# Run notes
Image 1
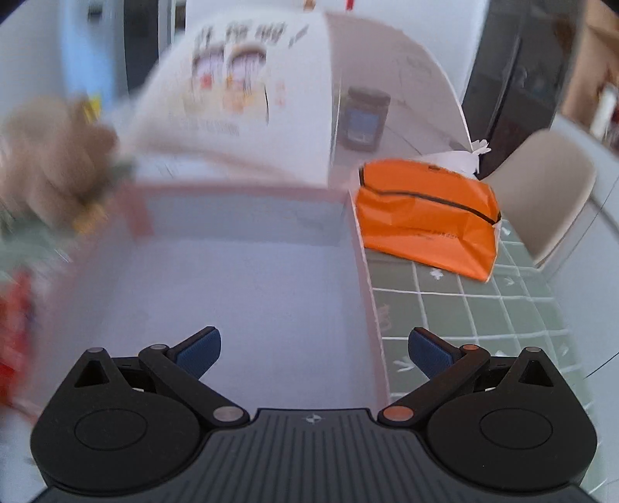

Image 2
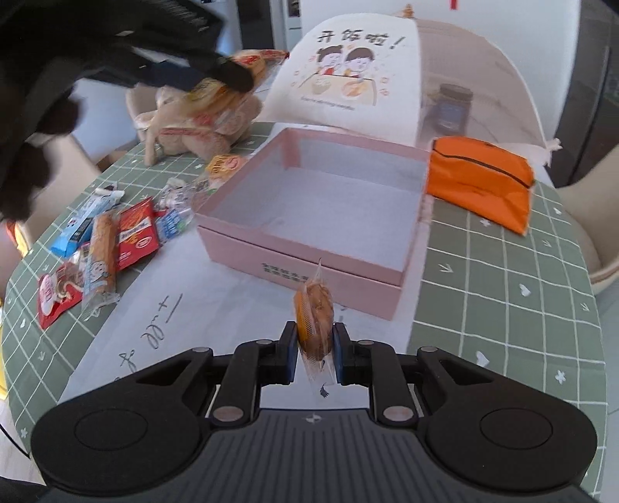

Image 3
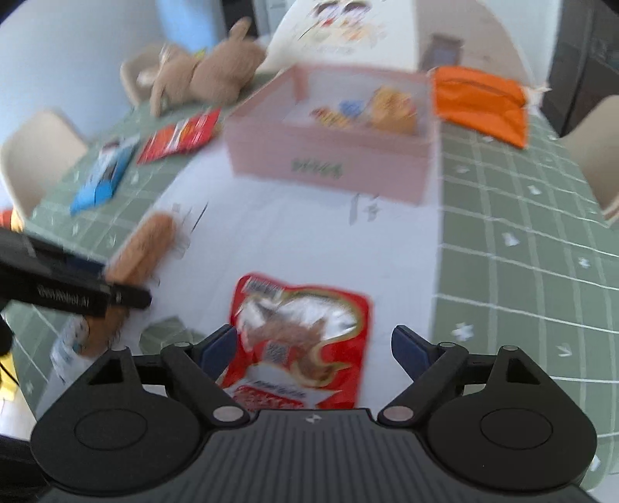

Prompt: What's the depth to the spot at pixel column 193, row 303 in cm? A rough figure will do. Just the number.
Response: 21

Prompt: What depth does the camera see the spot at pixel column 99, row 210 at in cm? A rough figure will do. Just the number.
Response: 30

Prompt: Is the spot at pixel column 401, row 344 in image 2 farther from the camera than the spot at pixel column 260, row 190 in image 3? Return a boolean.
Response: false

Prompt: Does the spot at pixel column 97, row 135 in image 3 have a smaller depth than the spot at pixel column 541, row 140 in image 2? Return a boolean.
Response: false

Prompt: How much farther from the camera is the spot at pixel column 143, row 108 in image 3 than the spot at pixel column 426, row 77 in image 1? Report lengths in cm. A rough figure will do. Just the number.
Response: 11

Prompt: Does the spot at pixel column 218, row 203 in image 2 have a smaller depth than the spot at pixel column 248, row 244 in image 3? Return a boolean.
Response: false

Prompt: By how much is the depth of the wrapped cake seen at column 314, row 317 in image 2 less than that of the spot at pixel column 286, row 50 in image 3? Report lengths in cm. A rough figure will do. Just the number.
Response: 36

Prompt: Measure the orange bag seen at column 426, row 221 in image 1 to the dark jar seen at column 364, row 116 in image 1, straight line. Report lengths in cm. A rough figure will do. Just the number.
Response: 24

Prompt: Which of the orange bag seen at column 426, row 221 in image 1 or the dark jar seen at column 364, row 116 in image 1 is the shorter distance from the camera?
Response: orange bag

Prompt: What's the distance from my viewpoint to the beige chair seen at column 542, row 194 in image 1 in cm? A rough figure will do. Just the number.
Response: 77

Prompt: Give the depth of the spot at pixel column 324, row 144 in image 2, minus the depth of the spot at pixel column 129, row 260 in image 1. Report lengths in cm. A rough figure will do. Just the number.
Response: 13

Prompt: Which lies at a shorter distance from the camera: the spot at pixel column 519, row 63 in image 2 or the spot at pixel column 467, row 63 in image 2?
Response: spot at pixel column 467, row 63 in image 2

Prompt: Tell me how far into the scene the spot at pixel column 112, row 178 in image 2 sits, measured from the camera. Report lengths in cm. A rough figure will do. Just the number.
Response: 48

